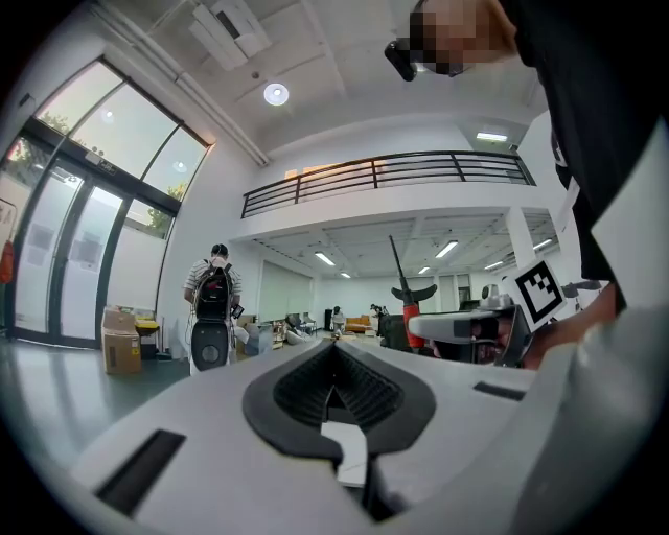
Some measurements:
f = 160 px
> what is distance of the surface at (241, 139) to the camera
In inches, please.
It's 114.5 inches away.
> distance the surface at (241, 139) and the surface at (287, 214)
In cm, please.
Looks like 260.7 centimetres.
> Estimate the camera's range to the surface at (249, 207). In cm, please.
It's roughly 335.2 centimetres from the lens.
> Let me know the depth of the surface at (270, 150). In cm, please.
Depth: 341.9 centimetres.
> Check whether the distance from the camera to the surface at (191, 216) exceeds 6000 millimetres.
No
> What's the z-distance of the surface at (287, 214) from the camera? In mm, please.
Close to 2648 millimetres.
